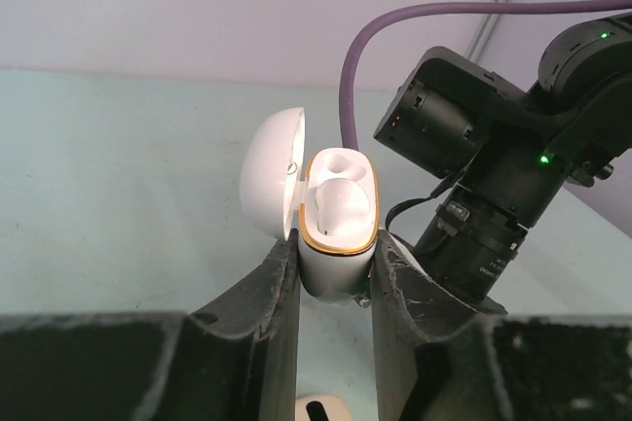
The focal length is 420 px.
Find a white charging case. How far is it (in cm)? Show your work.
Position in the image: (334, 197)
Opposite edges: (259, 129), (368, 263)
Apparent span = sqrt((368 - 259)**2 + (263 - 129)**2) = 173 px
Physical span ~ 4.9 cm
Distance from the camera = focal length * physical span / apparent span = 420 * 4.9 / 173 = 11.9 cm
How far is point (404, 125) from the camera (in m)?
0.249
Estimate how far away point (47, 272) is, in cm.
31.7
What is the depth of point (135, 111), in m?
0.528
